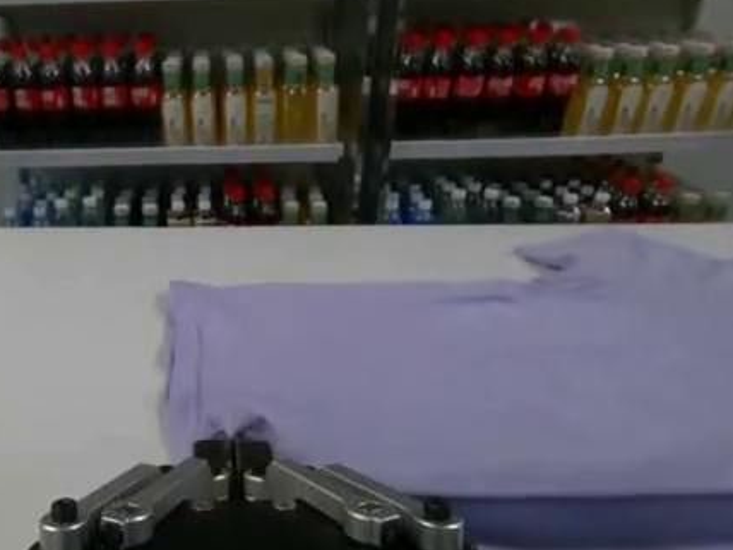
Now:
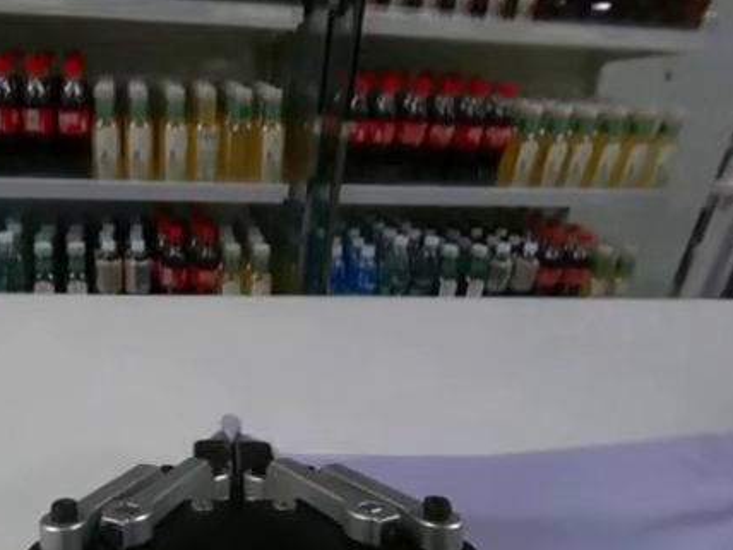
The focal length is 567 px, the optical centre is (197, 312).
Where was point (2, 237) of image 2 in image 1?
[87, 201]
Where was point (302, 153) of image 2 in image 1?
[355, 113]
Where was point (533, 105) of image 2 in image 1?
[603, 48]
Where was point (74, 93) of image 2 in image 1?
[145, 69]
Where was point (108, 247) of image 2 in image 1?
[178, 207]
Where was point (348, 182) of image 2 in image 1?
[400, 139]
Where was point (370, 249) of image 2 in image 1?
[427, 203]
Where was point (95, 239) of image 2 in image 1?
[167, 200]
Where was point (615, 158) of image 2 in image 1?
[701, 98]
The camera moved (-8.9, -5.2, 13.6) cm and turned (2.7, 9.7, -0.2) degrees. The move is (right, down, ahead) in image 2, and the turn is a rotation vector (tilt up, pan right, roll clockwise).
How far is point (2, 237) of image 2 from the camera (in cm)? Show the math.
Match in image 1: (87, 201)
Lens distortion: small
Corrected for the turn = (87, 201) rotated by (-2.7, -9.7, 0.2) degrees = (-15, 223)
Parallax in x = -15 − 2 = -17 px
Pixels from centre = -15 − 197 = -212 px
Depth = (focal length × move right − pixels from centre × move ahead) / parallax = (567 × (-8.9) − (-212) × 13.6) / (-17) = (-5046.3 − (-2883.2)) / (-17) = -2163.1 / (-17) = 127.2 cm
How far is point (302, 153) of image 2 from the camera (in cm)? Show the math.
Match in image 1: (355, 113)
Lens distortion: small
Corrected for the turn = (355, 113) rotated by (-2.7, -9.7, 0.2) degrees = (254, 149)
Parallax in x = 254 − 302 = -48 px
Pixels from centre = 254 − 197 = 57 px
Depth = (focal length × move right − pixels from centre × move ahead) / parallax = (567 × (-8.9) − 57 × 13.6) / (-48) = (-5046.3 − 775.2) / (-48) = -5821.5 / (-48) = 121.3 cm
